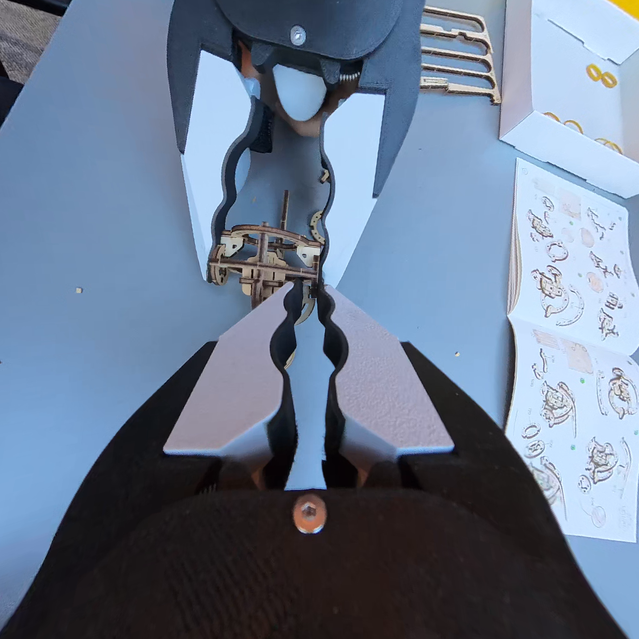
Work out which of pixel <195, 254> and pixel <332, 315> is closer to the camera.
Pixel <332, 315>.
From the camera's point of view, is pixel <262, 454> or pixel <177, 219> farther away?
Pixel <177, 219>.
What's the depth to pixel <614, 405>? Round it.
0.24 m.
What's the z-distance of pixel <432, 119> from the camera? Round it.
0.24 m.
I want to know how far pixel <623, 574> is from the camera. Round it.
0.24 m.
